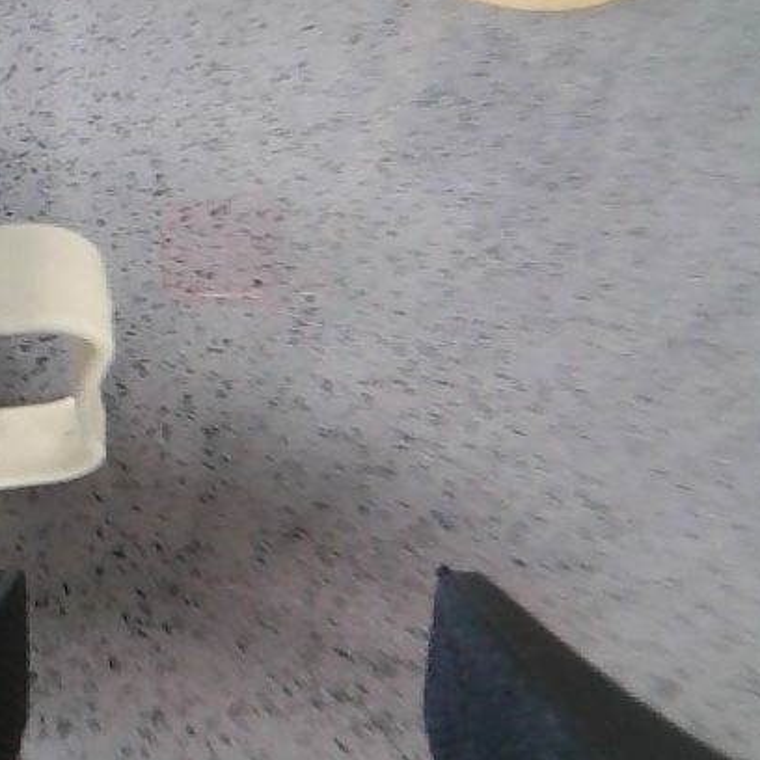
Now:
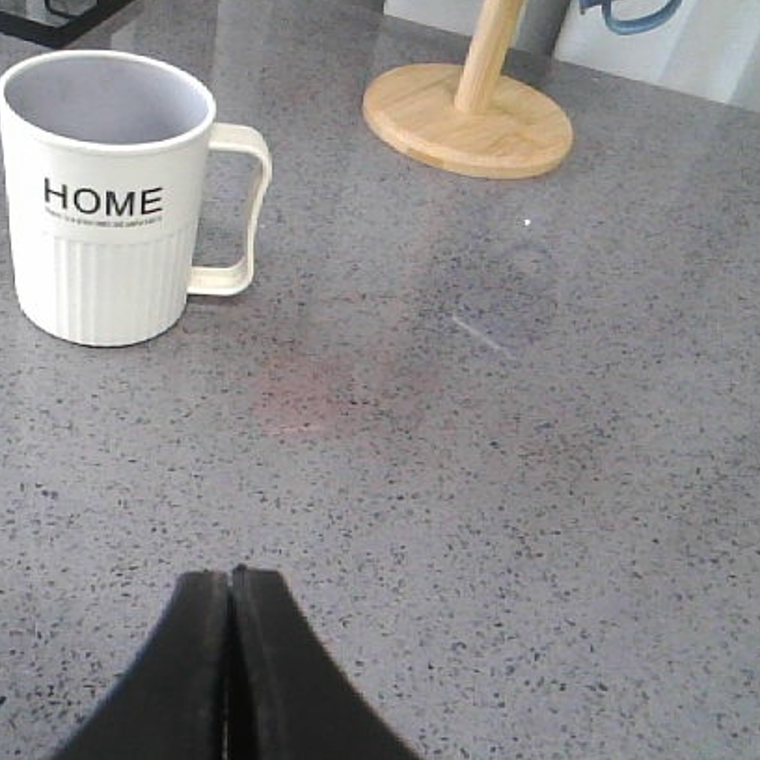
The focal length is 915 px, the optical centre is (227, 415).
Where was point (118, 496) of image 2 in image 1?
out of view
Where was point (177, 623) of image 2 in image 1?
on the gripper
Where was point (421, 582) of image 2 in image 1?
out of view
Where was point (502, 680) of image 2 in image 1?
out of view
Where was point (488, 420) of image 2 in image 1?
hidden
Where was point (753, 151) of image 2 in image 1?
out of view
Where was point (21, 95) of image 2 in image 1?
out of view
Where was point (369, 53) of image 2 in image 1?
out of view
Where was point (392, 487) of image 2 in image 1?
out of view
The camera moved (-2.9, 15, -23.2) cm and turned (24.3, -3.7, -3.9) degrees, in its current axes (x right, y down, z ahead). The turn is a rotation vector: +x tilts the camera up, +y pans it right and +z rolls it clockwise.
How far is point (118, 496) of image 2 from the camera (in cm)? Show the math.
Same point in image 1: out of view, so can't triangulate
Depth ≈ 33.5 cm
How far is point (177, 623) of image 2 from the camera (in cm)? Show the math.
Same point in image 1: it moves with the camera, so can't triangulate
Depth ≈ 9.7 cm
